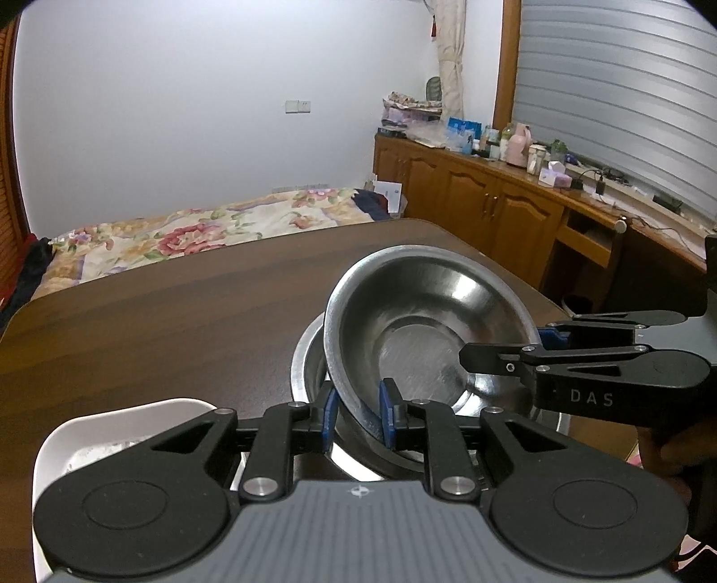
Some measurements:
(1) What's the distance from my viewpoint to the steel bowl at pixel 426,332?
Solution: Approximately 8.4 in.
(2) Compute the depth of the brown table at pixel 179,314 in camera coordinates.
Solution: Approximately 12.2 in.
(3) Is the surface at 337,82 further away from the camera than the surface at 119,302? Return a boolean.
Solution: True
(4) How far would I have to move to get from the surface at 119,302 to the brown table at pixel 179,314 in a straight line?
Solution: Approximately 3.9 in.
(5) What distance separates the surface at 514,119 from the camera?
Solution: Approximately 65.9 in.
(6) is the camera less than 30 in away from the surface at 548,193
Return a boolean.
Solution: False
